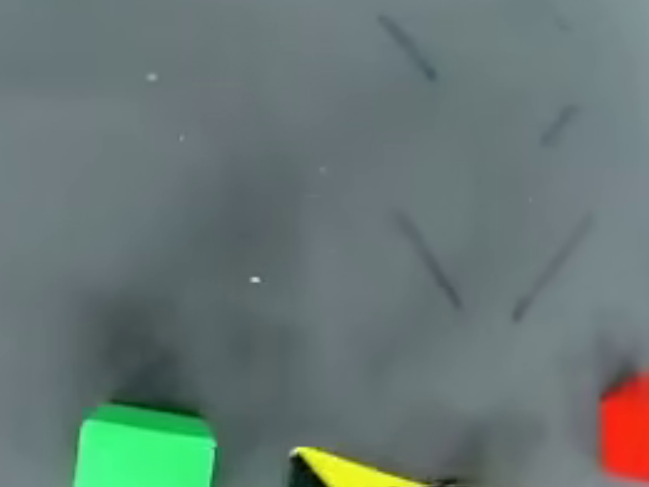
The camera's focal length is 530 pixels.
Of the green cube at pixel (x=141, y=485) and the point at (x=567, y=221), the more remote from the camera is the point at (x=567, y=221).
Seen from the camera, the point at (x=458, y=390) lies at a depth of 159 mm.
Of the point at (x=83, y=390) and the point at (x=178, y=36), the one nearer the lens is the point at (x=83, y=390).
